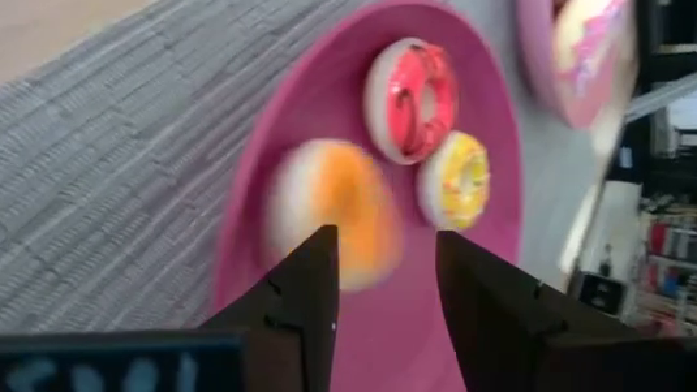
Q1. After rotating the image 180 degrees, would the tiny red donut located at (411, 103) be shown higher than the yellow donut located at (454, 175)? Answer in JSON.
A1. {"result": "no"}

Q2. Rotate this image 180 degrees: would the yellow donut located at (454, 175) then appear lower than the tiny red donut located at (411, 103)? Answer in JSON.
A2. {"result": "no"}

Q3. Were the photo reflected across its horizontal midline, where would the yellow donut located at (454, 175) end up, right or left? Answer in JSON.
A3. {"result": "right"}

